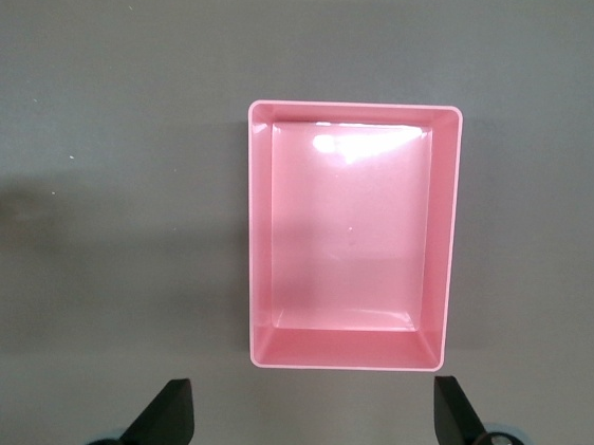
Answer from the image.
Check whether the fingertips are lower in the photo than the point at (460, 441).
no
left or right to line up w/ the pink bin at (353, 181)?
right
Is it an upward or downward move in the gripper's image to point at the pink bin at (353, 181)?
up
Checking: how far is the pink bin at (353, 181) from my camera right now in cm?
56.7
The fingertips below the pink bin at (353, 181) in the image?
yes
